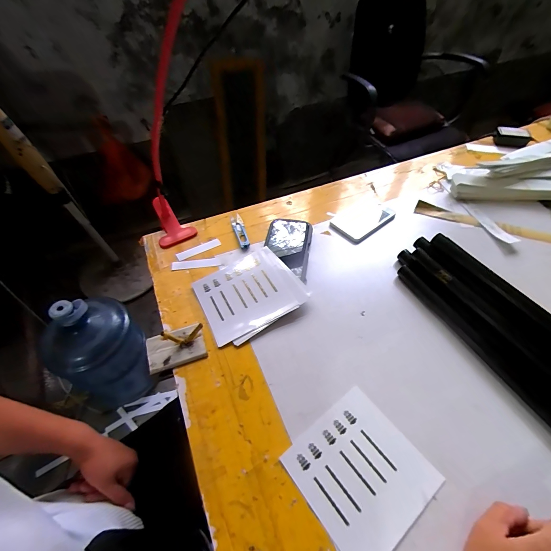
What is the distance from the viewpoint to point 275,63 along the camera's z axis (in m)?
1.31

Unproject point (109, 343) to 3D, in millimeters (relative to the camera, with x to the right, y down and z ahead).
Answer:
(-478, 196, 830)

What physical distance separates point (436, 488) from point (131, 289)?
51.13 inches

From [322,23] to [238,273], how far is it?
1.28 m

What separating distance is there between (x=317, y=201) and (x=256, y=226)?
0.14 m

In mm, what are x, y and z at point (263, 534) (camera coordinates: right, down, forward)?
(-12, 263, 296)

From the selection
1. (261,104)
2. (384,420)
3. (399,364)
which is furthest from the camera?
(261,104)

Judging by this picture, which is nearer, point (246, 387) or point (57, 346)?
point (246, 387)

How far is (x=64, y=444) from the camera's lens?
1.317 feet

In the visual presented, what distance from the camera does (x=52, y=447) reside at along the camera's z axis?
0.40 meters

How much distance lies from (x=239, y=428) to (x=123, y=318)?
69.8cm

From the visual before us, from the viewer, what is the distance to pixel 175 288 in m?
0.49

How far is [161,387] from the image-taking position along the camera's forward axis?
1082 millimetres

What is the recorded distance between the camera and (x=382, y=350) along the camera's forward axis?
423mm

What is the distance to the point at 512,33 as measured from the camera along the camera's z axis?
156.8 centimetres

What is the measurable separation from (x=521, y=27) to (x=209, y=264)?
84.78 inches

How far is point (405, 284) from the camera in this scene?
0.49 metres

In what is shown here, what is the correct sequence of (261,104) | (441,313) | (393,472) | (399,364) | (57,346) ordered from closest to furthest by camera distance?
(393,472)
(399,364)
(441,313)
(57,346)
(261,104)

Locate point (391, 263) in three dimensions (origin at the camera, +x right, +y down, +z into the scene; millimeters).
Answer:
(204, -21, 522)

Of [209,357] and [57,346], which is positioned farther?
[57,346]

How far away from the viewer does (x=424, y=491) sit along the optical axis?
1.039ft

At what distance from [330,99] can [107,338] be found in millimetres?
1387
